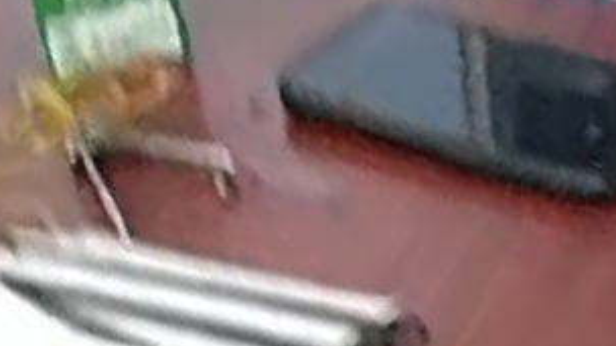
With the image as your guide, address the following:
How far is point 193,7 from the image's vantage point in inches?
30.64

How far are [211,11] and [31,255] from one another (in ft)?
0.912

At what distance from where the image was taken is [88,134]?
24.72 inches

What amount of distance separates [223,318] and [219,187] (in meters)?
0.137

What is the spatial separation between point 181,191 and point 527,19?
16.9 cm

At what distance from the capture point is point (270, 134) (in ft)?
2.222

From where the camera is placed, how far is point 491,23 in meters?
0.677

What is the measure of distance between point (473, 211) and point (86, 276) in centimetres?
15.9

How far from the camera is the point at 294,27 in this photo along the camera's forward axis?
2.430 feet

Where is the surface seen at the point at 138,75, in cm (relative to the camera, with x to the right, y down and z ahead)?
(-7.7, -4.4, 71.6)

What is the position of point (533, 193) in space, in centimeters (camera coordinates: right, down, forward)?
(8.5, 0.8, 58.5)

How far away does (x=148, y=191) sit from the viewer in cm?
62.5

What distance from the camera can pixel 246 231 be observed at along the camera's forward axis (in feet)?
2.012

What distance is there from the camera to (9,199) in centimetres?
63.2

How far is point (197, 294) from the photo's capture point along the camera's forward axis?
50.4 cm

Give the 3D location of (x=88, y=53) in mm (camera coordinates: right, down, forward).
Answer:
(-99, -54, 714)
